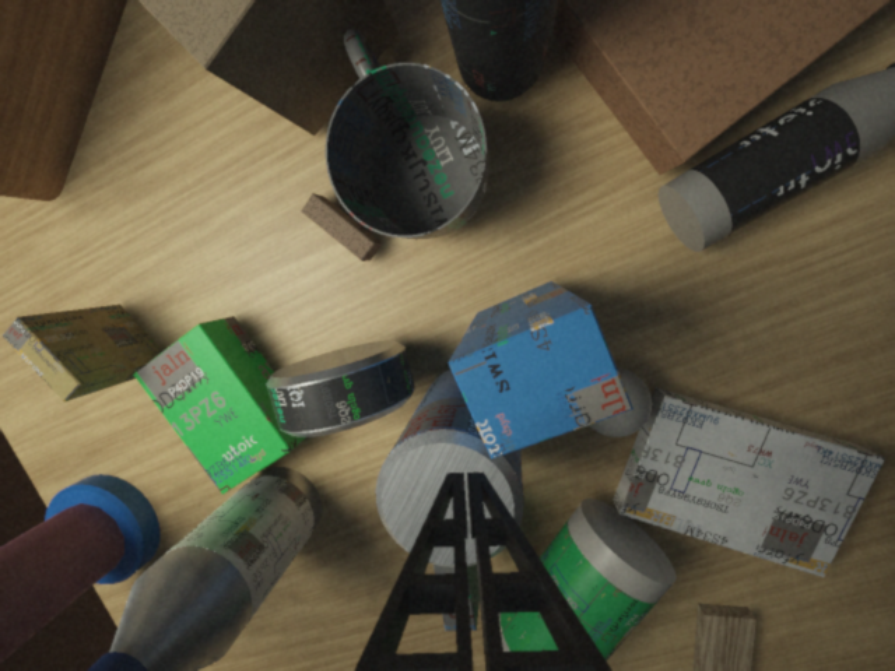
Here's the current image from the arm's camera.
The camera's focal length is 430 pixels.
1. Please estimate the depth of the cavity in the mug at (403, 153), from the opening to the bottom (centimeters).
7
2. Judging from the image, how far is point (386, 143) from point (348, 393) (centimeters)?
16
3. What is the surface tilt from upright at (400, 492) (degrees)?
90
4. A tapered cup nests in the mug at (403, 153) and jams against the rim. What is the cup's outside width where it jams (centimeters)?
8
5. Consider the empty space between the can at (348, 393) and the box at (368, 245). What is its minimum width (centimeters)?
5
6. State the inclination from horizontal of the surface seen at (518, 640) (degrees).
50
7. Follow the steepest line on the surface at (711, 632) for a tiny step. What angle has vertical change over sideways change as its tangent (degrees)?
1
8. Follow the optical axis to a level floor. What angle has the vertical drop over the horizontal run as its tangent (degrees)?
77
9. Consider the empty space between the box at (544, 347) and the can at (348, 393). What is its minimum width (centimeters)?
5
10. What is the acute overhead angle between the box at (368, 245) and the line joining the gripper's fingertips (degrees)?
40
